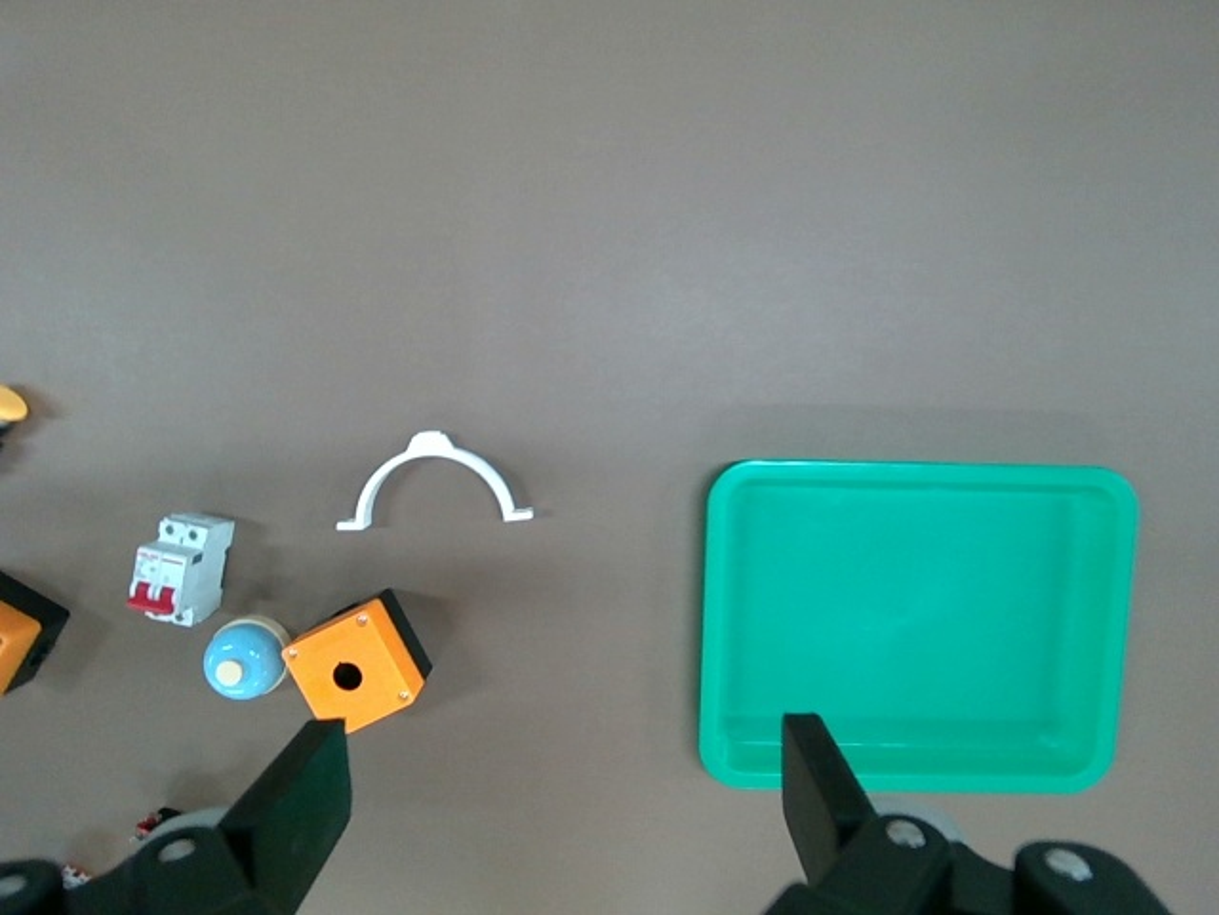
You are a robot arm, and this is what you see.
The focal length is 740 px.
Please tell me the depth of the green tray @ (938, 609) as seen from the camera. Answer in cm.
59.2 centimetres

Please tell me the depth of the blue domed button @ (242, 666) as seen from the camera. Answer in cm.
55.9 centimetres

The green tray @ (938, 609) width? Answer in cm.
32.5 centimetres

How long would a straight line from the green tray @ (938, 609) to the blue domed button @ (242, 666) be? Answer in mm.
547 millimetres

